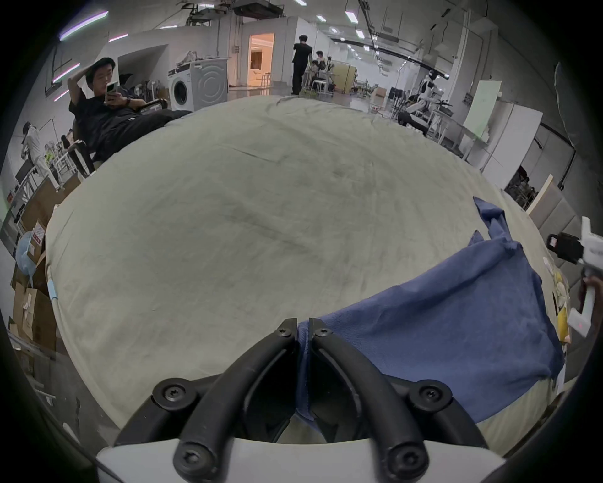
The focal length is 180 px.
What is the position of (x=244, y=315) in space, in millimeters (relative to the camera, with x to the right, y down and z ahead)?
(-45, 57, 127)

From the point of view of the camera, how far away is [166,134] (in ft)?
1.143

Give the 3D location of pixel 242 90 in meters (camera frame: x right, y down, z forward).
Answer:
(-1.883, -4.814, 4.124)

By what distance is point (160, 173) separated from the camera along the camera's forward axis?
0.747ft

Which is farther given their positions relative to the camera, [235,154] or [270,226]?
[235,154]

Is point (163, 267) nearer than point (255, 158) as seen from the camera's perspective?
Yes

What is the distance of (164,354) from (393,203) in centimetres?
31.2

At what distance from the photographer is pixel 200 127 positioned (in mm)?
369

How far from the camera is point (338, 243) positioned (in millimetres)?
178

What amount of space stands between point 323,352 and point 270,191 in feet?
0.621

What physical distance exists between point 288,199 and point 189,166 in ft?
0.619

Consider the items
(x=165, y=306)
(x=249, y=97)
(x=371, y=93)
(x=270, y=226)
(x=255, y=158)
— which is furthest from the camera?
(x=371, y=93)

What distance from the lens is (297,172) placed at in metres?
0.248

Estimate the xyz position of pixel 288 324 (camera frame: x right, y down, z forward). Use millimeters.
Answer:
(-8, 48, 97)

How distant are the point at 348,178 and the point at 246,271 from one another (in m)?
0.200

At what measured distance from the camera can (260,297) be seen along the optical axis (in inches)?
5.40

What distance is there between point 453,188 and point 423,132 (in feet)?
12.489

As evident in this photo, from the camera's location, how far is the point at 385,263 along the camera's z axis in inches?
6.71

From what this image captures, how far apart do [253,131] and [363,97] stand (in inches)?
279.01

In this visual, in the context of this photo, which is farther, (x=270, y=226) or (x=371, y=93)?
(x=371, y=93)

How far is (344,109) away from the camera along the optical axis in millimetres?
644

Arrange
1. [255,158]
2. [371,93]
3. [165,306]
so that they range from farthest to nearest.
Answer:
[371,93]
[255,158]
[165,306]

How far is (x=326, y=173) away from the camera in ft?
0.839
